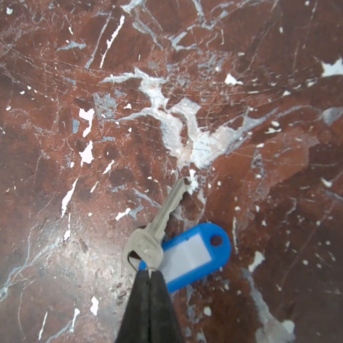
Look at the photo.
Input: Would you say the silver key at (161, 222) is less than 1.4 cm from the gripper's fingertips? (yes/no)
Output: no
